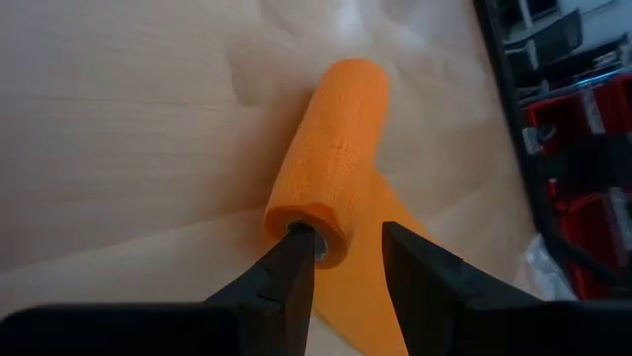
Prompt: What depth does the camera see point (76, 87) at, in m?
Response: 0.095

Prompt: What's the camera depth reading for point (116, 193), in m?
Response: 0.096

Prompt: How far away does point (71, 89) sit from the point where this was shot, in m?
Response: 0.093

Prompt: Point (94, 211) — depth, in m?
Response: 0.091

Prompt: Estimate the depth separation of point (431, 218) relative to point (190, 129). [m]
Response: 0.150

Prompt: Give me the range from the camera to point (424, 16). [m]
Response: 0.387

Prompt: In the actual world, point (94, 211) is how far from point (116, 193), in m?
Response: 0.008

Prompt: Say how far point (190, 129) is from point (76, 87). [m]
Response: 0.036

